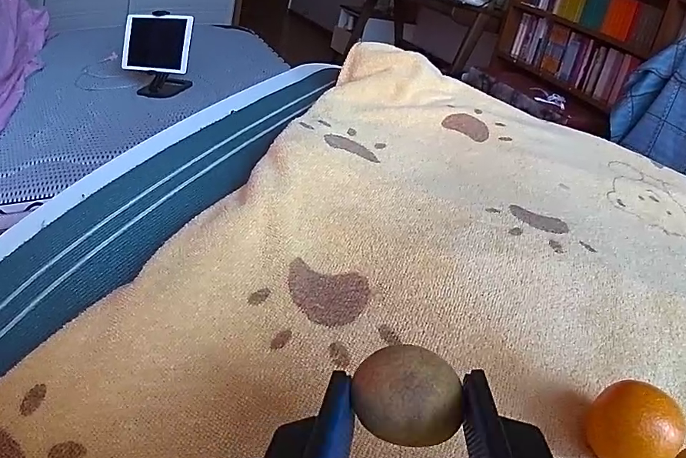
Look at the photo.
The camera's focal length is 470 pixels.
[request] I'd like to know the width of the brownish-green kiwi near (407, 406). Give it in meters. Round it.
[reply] 0.03 meters or so.
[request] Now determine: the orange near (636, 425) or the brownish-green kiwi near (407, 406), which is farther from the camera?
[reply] the orange
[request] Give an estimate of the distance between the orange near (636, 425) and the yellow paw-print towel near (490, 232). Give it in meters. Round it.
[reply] That's roughly 0.15 meters.
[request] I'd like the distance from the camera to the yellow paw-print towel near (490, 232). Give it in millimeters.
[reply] Somewhere near 273 millimeters.
